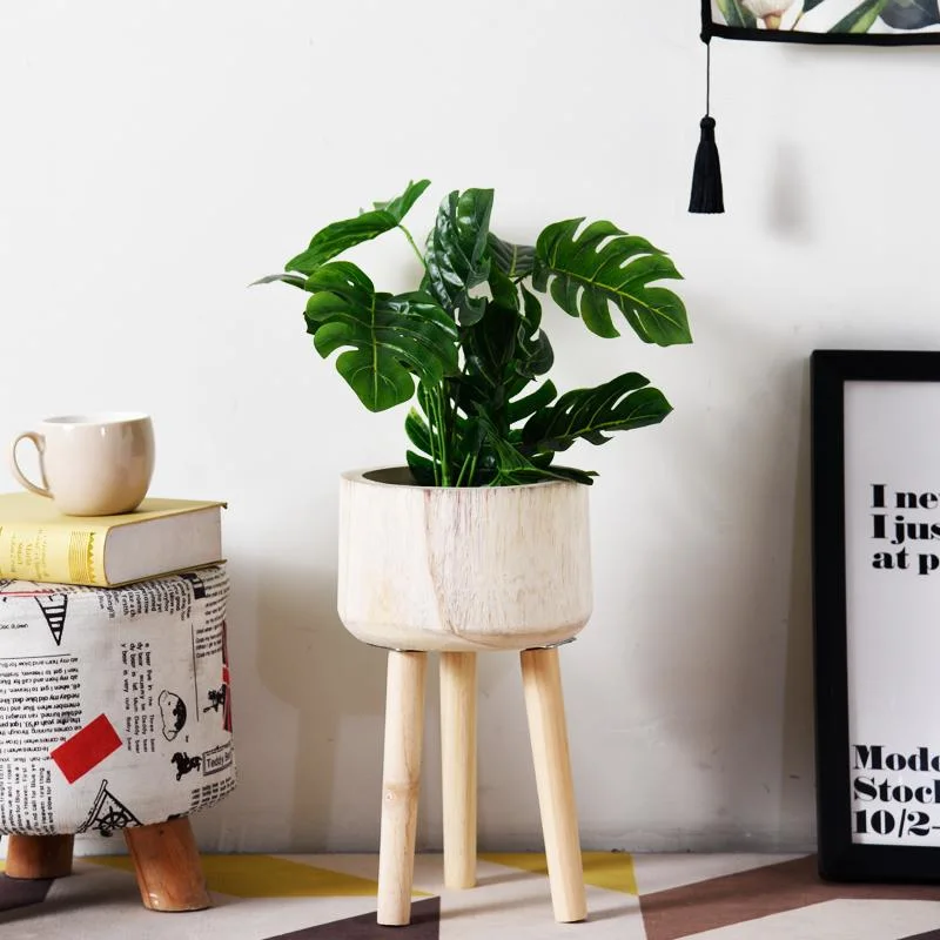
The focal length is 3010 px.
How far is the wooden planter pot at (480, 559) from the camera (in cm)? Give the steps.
Edges: (338, 559), (590, 559)
Actual size ≈ 19.8 cm
Size in the image = 590 − 338 = 252 px
Distance = focal length × actual size ÷ size in the image = 3010 × 19.8 ÷ 252 = 236.5 cm
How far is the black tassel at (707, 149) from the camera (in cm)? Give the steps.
Edges: (706, 40), (706, 214)
Actual size ≈ 14.5 cm
Size in the image = 214 − 40 = 174 px
Distance = focal length × actual size ÷ size in the image = 3010 × 14.5 ÷ 174 = 250.8 cm
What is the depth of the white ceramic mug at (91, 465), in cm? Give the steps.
Edges: (11, 465), (155, 465)
Actual size ≈ 11.5 cm
Size in the image = 155 − 11 = 144 px
Distance = focal length × actual size ÷ size in the image = 3010 × 11.5 ÷ 144 = 240.4 cm
